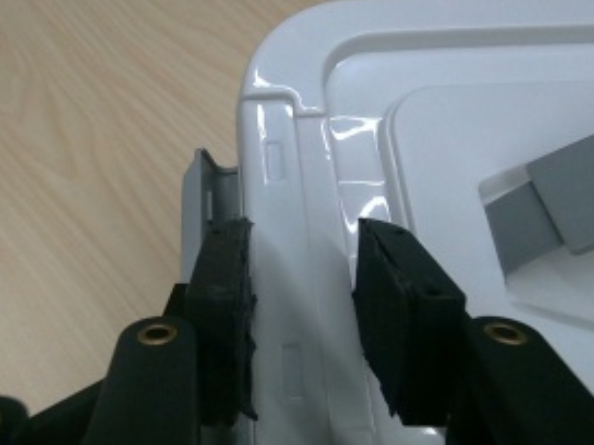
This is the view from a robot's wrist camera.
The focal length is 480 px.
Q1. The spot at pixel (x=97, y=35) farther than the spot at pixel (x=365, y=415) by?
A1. Roughly 21.5 cm

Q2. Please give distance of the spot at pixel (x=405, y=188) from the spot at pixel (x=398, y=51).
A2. Roughly 5.4 cm

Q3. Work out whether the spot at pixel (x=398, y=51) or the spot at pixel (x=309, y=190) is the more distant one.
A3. The spot at pixel (x=398, y=51)

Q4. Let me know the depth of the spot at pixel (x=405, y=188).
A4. Roughly 13.6 cm

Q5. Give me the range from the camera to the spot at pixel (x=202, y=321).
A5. Roughly 7.3 cm

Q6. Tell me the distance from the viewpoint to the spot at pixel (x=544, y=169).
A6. Roughly 13.7 cm

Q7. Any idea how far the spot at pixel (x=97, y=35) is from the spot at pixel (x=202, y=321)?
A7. Roughly 29.8 cm

